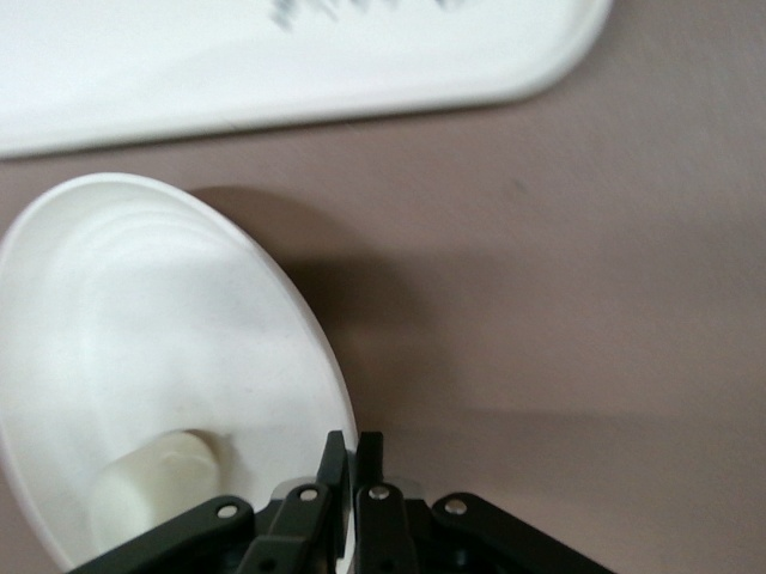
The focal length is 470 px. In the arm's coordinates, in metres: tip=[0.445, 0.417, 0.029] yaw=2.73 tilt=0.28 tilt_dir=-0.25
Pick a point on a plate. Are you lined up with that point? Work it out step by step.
Plate: pixel (144, 323)
Going straight down, the gripper lands at: (380, 418)
Offset right in the image ≈ -0.097 m
Offset up in the image ≈ 0.040 m
Image right, in the arm's axes = (cos(yaw), sin(yaw)) = (cos(2.73), sin(2.73)) = (-0.916, 0.400)
Image up, in the arm's axes = (-sin(yaw), cos(yaw)) = (-0.400, -0.916)
Move = offset right * image right + offset up * image up = -0.097 * (-0.916, 0.400) + 0.040 * (-0.400, -0.916) = (0.073, -0.075) m
Target = tip + move = (0.445, 0.417) + (0.073, -0.075) = (0.518, 0.342) m
Length of the move = sqrt(0.073^2 + (-0.075)^2) = 0.105 m
Lined up (within 0.02 m)? 0.105 >= 0.02, so no
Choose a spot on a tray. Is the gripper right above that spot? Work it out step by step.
Tray: pixel (298, 60)
Going straight down, the gripper lands at: (380, 418)
Offset right in the image ≈ -0.030 m
Offset up in the image ≈ 0.143 m
Image right, in the arm's axes = (cos(yaw), sin(yaw)) = (cos(2.73), sin(2.73)) = (-0.916, 0.400)
Image up, in the arm's axes = (-sin(yaw), cos(yaw)) = (-0.400, -0.916)
Move = offset right * image right + offset up * image up = -0.030 * (-0.916, 0.400) + 0.143 * (-0.400, -0.916) = (-0.030, -0.143) m
Target = tip + move = (0.445, 0.417) + (-0.030, -0.143) = (0.415, 0.274) m
Length of the move = sqrt((-0.030)^2 + (-0.143)^2) = 0.146 m
Lined up (within 0.02 m)? 0.146 >= 0.02, so no
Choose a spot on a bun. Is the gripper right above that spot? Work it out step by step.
Bun: pixel (150, 484)
Going straight down, the gripper lands at: (380, 418)
Offset right in the image ≈ -0.085 m
Offset up in the image ≈ -0.021 m
Image right, in the arm's axes = (cos(yaw), sin(yaw)) = (cos(2.73), sin(2.73)) = (-0.916, 0.400)
Image up, in the arm's axes = (-sin(yaw), cos(yaw)) = (-0.400, -0.916)
Move = offset right * image right + offset up * image up = -0.085 * (-0.916, 0.400) + (-0.021) * (-0.400, -0.916) = (0.086, -0.015) m
Target = tip + move = (0.445, 0.417) + (0.086, -0.015) = (0.531, 0.402) m
Length of the move = sqrt(0.086^2 + (-0.015)^2) = 0.087 m
Lined up (within 0.02 m)? 0.087 >= 0.02, so no
